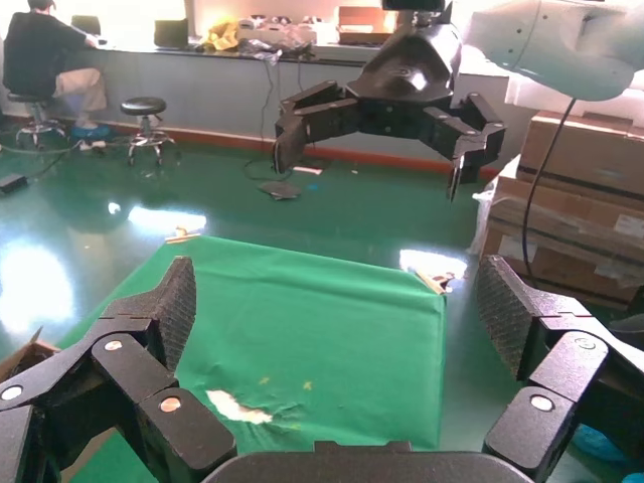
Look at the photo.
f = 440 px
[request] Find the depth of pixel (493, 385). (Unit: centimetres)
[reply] roughly 167cm
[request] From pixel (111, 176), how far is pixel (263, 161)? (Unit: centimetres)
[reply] roughly 108cm
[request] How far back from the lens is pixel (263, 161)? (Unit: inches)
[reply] roughly 131in
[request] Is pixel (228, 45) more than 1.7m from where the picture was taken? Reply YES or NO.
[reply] YES
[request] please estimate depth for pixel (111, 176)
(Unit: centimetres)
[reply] roughly 301cm
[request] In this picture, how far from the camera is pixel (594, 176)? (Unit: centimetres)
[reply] roughly 168cm
